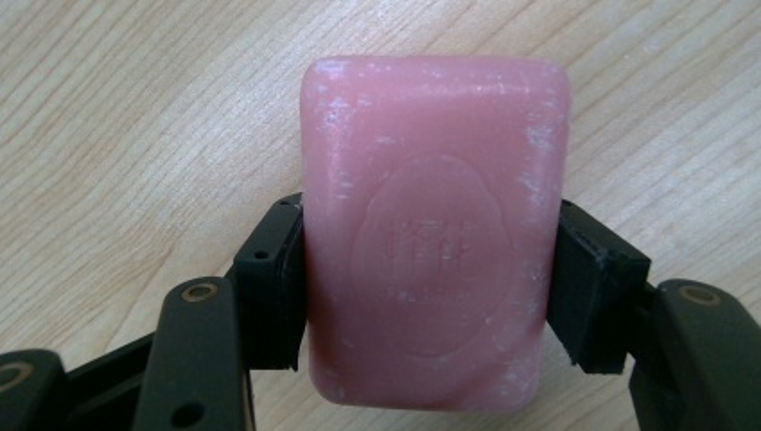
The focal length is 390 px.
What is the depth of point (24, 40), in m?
0.098
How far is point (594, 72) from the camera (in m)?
0.096
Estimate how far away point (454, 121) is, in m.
0.069
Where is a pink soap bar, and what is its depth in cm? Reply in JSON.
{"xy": [435, 131], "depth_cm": 6.9}
